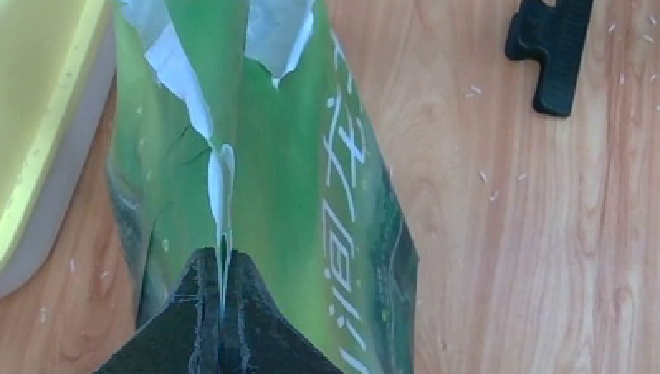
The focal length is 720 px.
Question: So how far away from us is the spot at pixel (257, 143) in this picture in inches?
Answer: 7 inches

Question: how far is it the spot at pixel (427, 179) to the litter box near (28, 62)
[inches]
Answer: 10 inches

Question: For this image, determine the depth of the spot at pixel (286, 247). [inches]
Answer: 7 inches

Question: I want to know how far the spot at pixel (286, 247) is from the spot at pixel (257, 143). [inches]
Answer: 1 inch

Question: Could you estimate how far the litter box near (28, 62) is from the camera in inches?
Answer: 15 inches

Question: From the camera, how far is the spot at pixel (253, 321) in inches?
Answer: 4 inches

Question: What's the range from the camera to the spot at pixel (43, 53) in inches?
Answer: 15 inches

